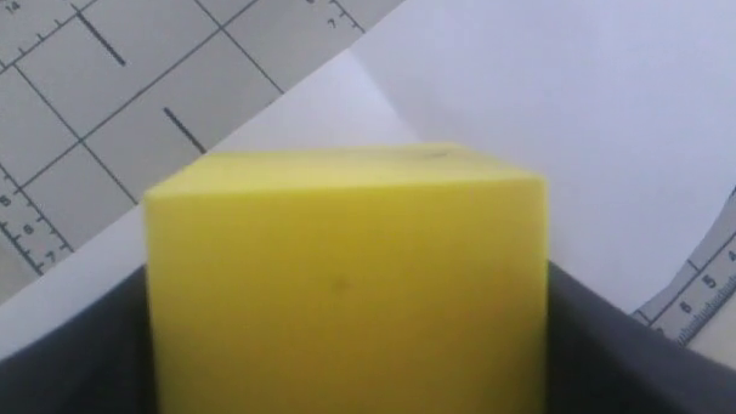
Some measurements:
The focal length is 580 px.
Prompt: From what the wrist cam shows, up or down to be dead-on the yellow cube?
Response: Seen from the hand camera, aiming at the yellow cube calls for a shift up.

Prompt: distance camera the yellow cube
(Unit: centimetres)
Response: Measured from the camera, the yellow cube is 9.4 centimetres away.

